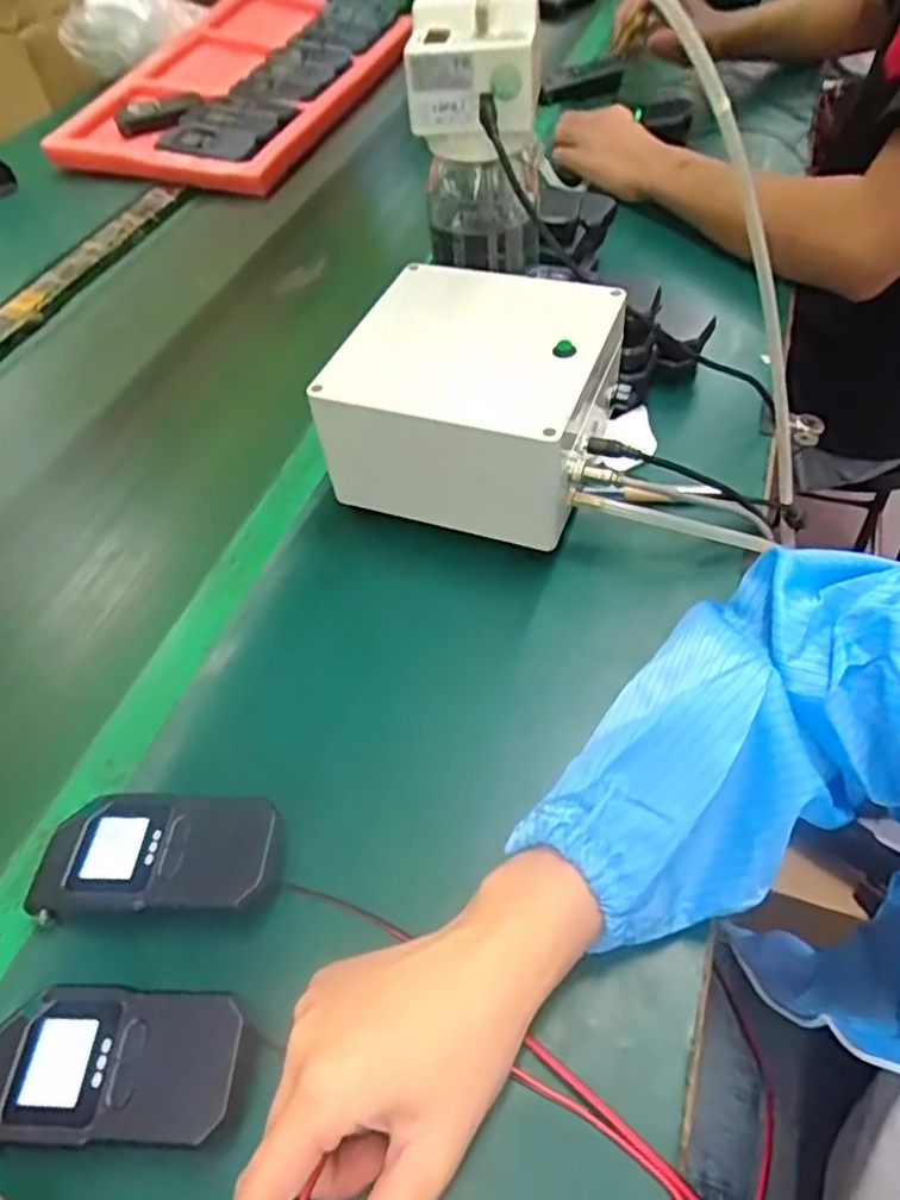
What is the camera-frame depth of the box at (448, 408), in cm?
49.9
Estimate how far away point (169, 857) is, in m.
0.35
